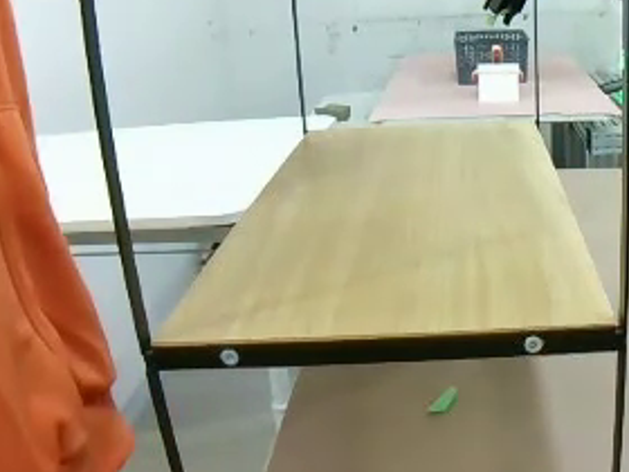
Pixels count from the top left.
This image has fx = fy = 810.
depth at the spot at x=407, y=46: 3410 mm
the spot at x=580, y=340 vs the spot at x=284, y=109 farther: the spot at x=284, y=109
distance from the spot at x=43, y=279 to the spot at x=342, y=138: 260 mm
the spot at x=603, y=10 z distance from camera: 2746 mm
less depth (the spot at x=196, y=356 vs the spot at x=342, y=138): the spot at x=196, y=356
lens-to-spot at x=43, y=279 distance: 591 mm
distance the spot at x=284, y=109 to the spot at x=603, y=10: 1455 mm
